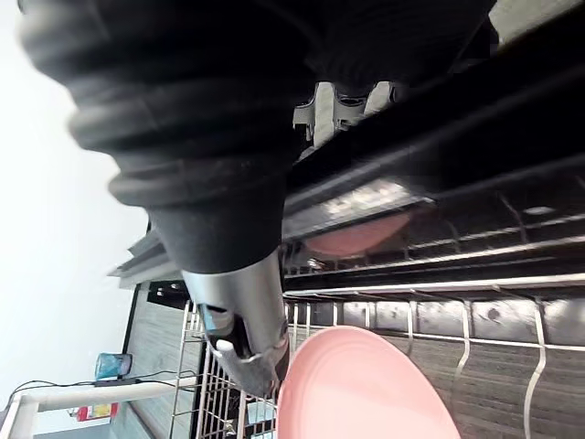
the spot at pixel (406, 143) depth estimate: 6.9 cm.
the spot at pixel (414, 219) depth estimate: 10.0 cm.
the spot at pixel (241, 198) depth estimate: 6.0 cm.
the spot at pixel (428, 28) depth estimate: 6.7 cm.
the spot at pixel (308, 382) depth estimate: 31.3 cm.
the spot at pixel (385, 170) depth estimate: 7.8 cm.
